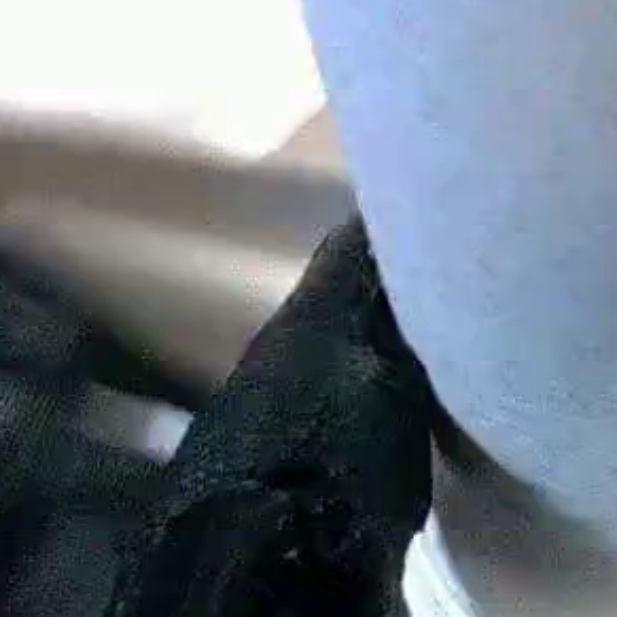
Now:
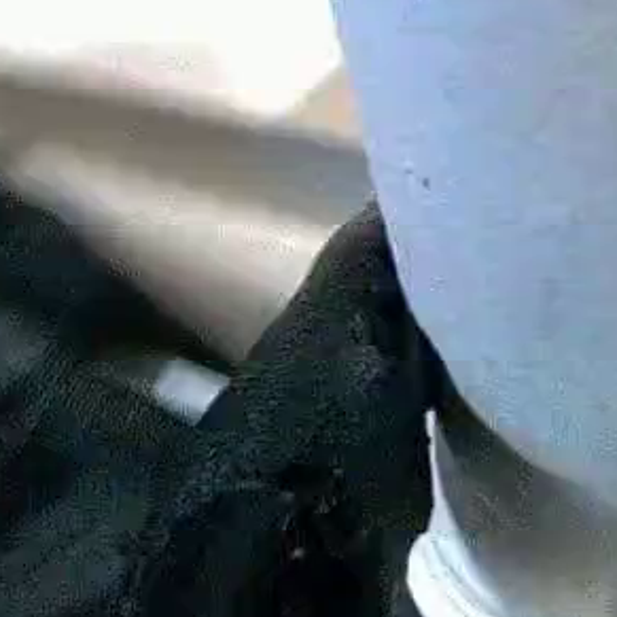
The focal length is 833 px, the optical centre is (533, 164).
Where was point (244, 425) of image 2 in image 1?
on the gripper
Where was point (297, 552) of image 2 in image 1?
on the gripper
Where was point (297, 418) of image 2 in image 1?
on the gripper
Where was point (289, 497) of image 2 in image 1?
on the gripper
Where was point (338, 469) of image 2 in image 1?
on the gripper
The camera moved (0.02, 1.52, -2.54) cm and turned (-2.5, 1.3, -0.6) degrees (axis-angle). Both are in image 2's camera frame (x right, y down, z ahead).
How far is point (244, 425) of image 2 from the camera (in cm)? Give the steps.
Same point in image 1: it moves with the camera, so can't triangulate
Estimated depth ~ 6.9 cm
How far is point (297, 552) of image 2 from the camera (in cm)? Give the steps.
Same point in image 1: it moves with the camera, so can't triangulate
Estimated depth ~ 6.3 cm
